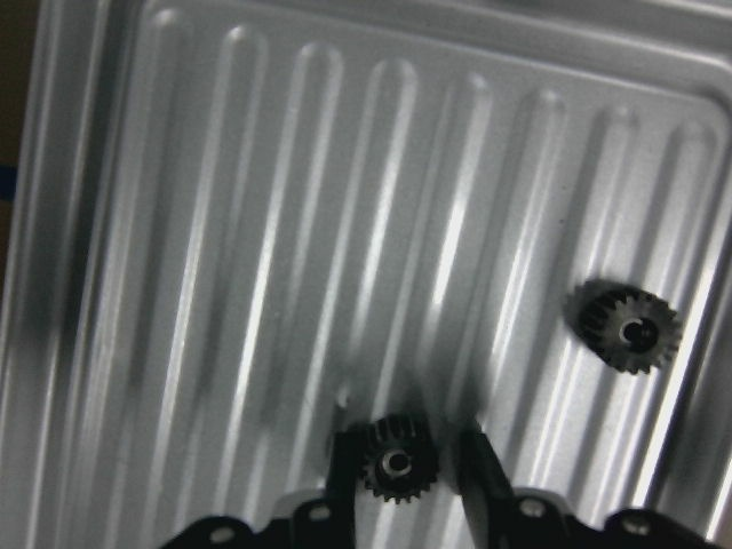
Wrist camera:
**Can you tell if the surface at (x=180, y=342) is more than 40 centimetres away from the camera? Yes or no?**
no

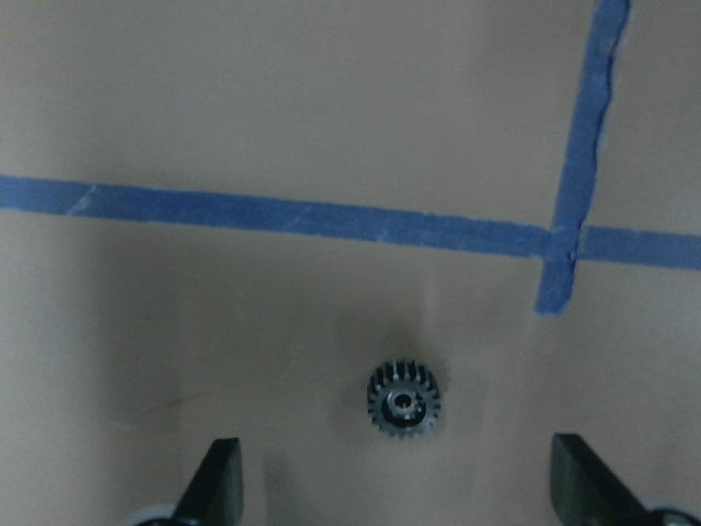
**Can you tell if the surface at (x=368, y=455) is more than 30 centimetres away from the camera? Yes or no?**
no

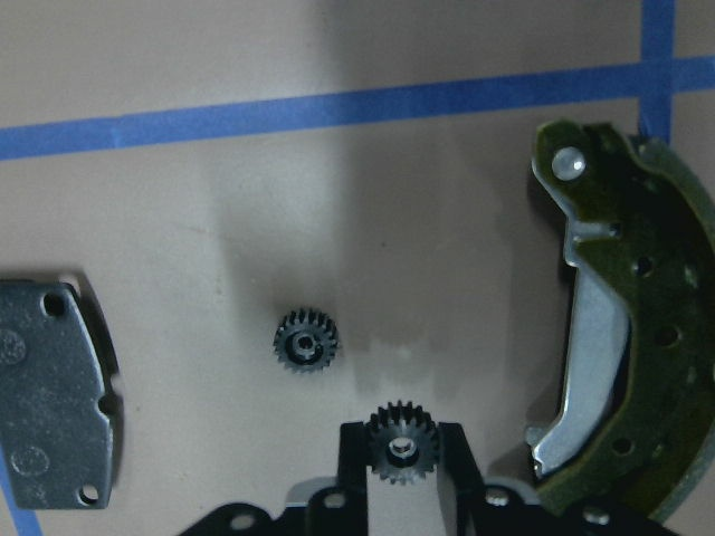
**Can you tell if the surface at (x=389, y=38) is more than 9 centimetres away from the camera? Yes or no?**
yes

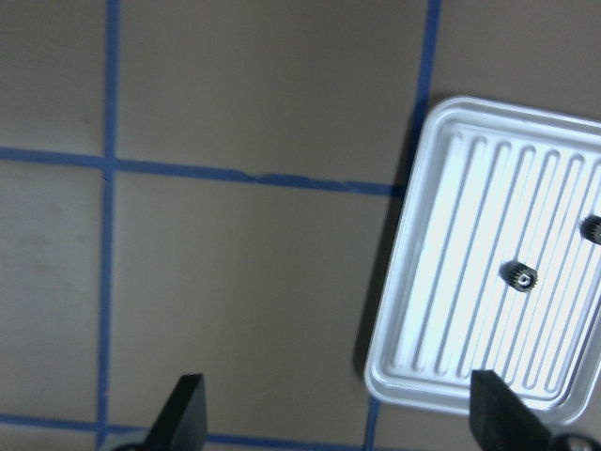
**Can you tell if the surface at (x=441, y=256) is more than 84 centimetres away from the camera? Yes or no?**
no

